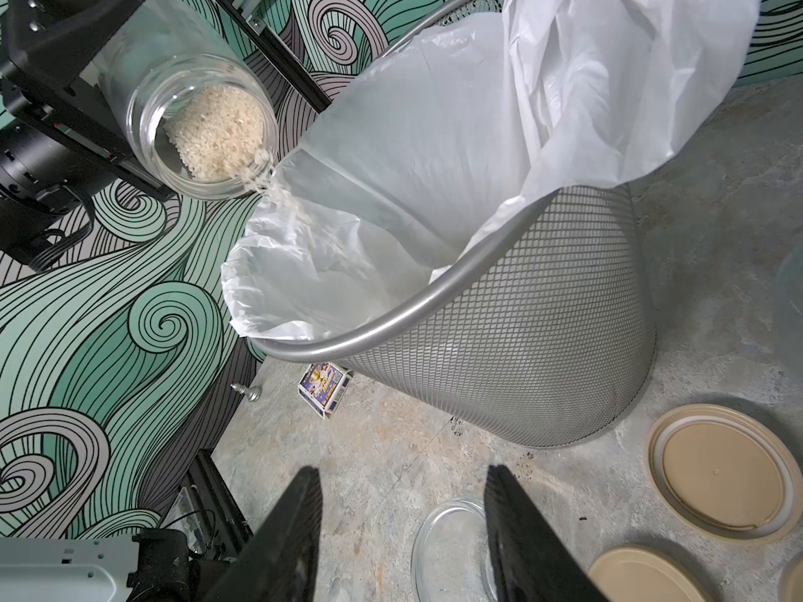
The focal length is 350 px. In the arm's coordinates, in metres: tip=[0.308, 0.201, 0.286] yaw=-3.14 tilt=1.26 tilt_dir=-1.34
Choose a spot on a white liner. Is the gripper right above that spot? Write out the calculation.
White liner: pixel (430, 134)
Where the gripper would land: (614, 571)
Error right in the image ≈ -0.013 m
Error up in the image ≈ 0.296 m
Image right, in the arm's axes = (cos(yaw), sin(yaw)) = (cos(-3.14), sin(-3.14)) = (-1.000, -0.002)
Image up, in the arm's axes = (-sin(yaw), cos(yaw)) = (0.002, -1.000)
Move = error right × image right + error up × image up = -0.013 × (-1.000, -0.002) + 0.296 × (0.002, -1.000) = (0.014, -0.296) m
New position = tip + move = (0.308, 0.201) + (0.014, -0.296) = (0.322, -0.095) m
Distance to move = √(0.014² + (-0.296)²) = 0.296 m
Lined up (within 0.02 m)? 0.296 ≥ 0.02, so no
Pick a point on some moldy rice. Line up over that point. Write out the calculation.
Moldy rice: pixel (216, 129)
Where the gripper would land: (614, 571)
Error right in the image ≈ -0.092 m
Error up in the image ≈ 0.182 m
Image right, in the arm's axes = (cos(yaw), sin(yaw)) = (cos(-3.14), sin(-3.14)) = (-1.000, -0.002)
Image up, in the arm's axes = (-sin(yaw), cos(yaw)) = (0.002, -1.000)
Move = error right × image right + error up × image up = -0.092 × (-1.000, -0.002) + 0.182 × (0.002, -1.000) = (0.092, -0.182) m
New position = tip + move = (0.308, 0.201) + (0.092, -0.182) = (0.400, 0.019) m
Distance to move = √(0.092² + (-0.182)²) = 0.204 m
Lined up before the move (within 0.02 m)? 0.204 ≥ 0.02, so no
